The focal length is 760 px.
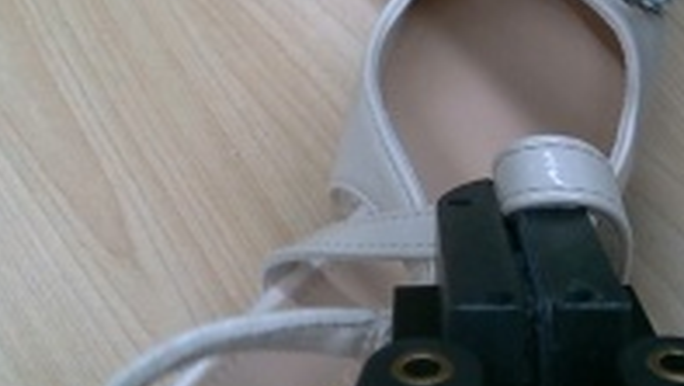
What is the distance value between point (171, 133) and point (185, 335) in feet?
0.198

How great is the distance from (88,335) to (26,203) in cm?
4.0

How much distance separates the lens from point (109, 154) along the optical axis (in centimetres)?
21.8

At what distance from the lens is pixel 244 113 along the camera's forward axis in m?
0.219

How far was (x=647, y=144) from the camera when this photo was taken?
0.212 metres

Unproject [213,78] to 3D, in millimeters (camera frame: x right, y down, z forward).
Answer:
(-36, -33, 222)

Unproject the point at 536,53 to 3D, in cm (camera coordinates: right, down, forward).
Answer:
(4.8, -3.4, 18.1)

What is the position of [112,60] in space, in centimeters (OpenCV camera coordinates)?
(-6.4, -3.8, 22.4)

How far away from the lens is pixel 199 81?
22.2cm

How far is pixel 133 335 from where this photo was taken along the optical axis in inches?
8.10

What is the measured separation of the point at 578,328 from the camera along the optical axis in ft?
0.247

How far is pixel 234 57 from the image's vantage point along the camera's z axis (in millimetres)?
224

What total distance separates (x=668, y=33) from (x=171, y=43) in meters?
0.148

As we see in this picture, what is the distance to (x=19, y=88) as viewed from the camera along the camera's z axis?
0.733 ft

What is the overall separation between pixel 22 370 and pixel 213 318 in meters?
0.049

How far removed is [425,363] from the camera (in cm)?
7.2

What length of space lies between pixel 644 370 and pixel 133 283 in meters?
0.164

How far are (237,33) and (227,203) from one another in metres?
0.051
